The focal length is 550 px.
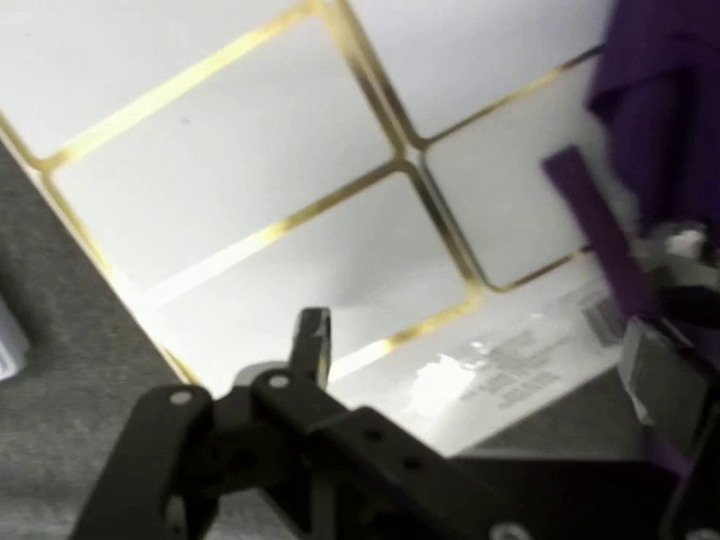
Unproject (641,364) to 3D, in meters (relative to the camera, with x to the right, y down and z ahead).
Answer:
(0.077, 0.026, 0.148)

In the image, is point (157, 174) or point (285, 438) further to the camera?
point (157, 174)

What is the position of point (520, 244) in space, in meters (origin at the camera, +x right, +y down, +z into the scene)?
(0.053, -0.008, 0.178)

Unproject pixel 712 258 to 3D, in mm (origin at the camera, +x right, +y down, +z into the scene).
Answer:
(98, -3, 149)

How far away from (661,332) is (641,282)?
2.8 cm

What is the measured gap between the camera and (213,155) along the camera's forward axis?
17.2 centimetres

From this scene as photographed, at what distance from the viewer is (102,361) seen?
196 mm

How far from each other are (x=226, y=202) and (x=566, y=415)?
14.1 centimetres

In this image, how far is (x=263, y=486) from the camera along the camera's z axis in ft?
0.383

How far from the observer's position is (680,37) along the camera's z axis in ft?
0.420

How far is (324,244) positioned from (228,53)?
0.209 ft

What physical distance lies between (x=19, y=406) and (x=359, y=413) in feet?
0.539

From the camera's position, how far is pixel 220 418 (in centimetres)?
11.1

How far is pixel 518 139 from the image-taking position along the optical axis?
0.168 metres

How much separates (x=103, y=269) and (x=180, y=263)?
0.085 feet

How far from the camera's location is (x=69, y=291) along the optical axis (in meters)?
0.188

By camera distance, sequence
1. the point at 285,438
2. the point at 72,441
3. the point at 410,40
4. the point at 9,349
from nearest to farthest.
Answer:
the point at 285,438 → the point at 410,40 → the point at 9,349 → the point at 72,441

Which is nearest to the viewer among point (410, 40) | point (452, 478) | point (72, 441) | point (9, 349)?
point (452, 478)

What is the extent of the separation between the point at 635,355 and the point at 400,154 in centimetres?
9.0

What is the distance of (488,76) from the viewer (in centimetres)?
16.2

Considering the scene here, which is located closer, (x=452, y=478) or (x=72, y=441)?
(x=452, y=478)

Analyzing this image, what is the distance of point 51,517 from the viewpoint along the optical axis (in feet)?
0.715

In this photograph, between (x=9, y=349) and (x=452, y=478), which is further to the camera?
(x=9, y=349)
